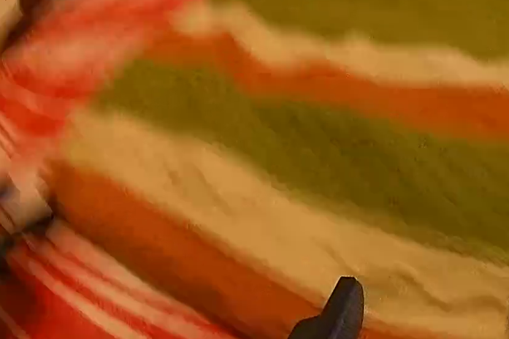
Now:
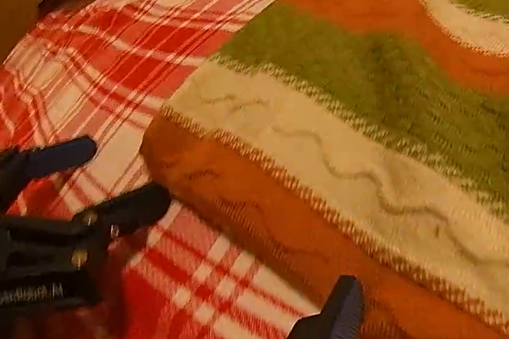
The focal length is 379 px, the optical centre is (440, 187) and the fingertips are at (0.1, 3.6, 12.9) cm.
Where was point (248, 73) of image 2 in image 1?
[120, 119]
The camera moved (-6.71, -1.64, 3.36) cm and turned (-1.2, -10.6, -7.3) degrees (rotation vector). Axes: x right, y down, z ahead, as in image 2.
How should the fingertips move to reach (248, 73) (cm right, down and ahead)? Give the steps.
In image 1: (120, 119)
Lens distortion: too large to triangulate
Depth by eye ≈ 15.5 cm
Right of the camera ≈ -9.0 cm
Down from the camera ≈ -5.3 cm
From the fingertips = (right, down, depth) − fingertips = (-9.0, -5.3, 15.5) − (0.1, 3.6, 12.9) = (-9.1, -8.9, 2.6) cm
Between the fingers? no
